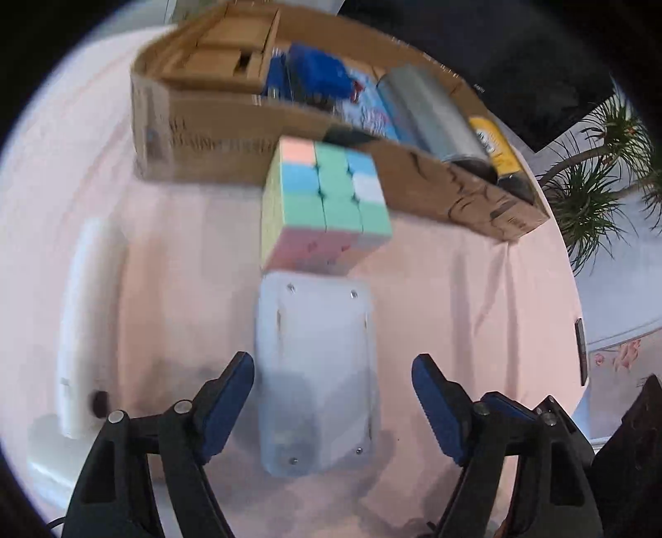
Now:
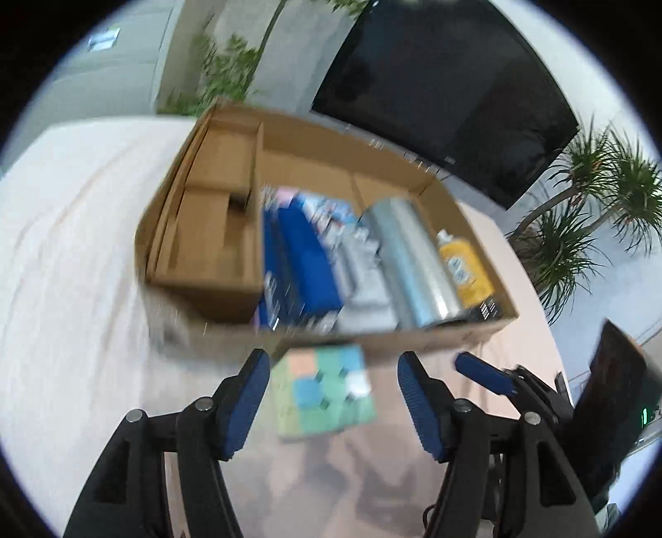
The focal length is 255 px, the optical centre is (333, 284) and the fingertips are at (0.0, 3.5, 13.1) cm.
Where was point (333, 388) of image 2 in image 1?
[334, 184]
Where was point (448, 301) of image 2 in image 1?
[472, 148]
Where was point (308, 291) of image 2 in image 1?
[311, 74]
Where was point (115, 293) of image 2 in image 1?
[110, 138]
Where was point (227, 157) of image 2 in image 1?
[242, 29]
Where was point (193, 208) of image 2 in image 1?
[204, 57]
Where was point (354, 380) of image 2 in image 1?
[362, 182]
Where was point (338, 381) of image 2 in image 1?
[342, 178]
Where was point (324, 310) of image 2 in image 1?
[327, 86]
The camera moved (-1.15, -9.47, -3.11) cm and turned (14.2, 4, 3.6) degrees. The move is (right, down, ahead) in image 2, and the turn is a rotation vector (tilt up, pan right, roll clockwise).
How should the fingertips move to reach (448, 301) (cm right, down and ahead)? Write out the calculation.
Match in image 1: (472, 148)
Lens distortion: too large to triangulate
Estimated depth ≈ 23.5 cm
Right of the camera ≈ 11.5 cm
Down from the camera ≈ 1.7 cm
From the fingertips = (right, down, depth) - fingertips = (11.5, 1.7, 23.5) - (0.0, 3.5, 13.1) = (11.5, -1.8, 10.4) cm
Between the fingers? no
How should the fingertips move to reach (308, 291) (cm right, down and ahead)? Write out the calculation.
Match in image 1: (311, 74)
Lens distortion: too large to triangulate
Estimated depth ≈ 16.6 cm
Right of the camera = (x - centre x) × depth / focal length = (308 - 333) × 16.6 / 255 = -1.6 cm
Down from the camera = (y - centre y) × depth / focal length = (291 - 284) × 16.6 / 255 = 0.5 cm
From the fingertips = (right, down, depth) - fingertips = (-1.6, 0.5, 16.6) - (0.0, 3.5, 13.1) = (-1.6, -3.0, 3.5) cm
Between the fingers? no
